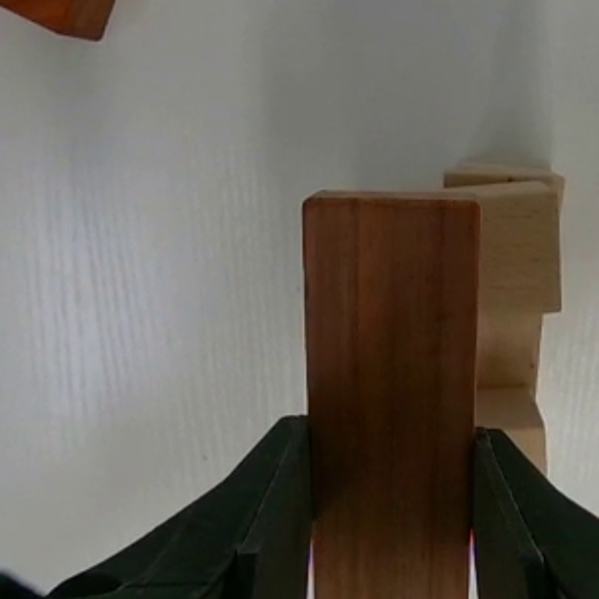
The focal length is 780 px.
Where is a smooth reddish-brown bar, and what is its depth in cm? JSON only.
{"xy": [392, 261], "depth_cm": 12.9}
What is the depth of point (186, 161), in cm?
25.4
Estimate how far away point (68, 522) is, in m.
0.293
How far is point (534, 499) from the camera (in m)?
0.104
